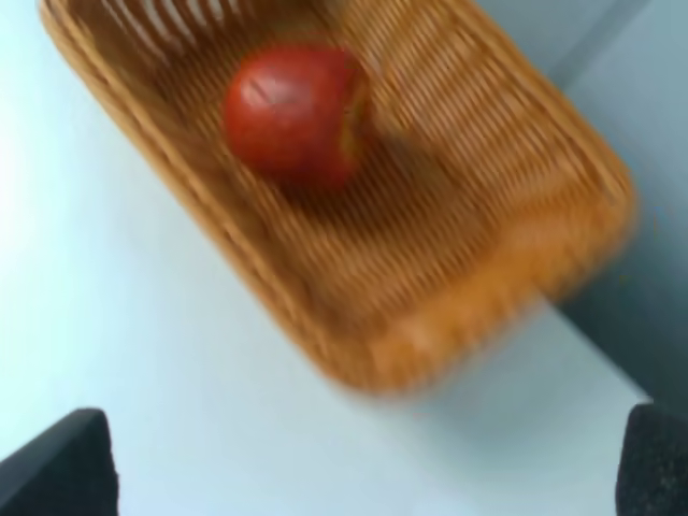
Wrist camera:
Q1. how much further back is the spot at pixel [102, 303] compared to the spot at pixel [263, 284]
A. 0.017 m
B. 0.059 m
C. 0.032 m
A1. B

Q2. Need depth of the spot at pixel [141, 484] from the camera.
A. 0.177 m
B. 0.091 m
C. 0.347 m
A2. C

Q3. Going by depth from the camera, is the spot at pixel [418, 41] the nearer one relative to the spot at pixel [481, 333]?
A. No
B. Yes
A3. A

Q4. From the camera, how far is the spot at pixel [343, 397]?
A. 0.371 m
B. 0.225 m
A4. A

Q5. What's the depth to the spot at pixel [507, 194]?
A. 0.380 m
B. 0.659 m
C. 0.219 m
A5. A

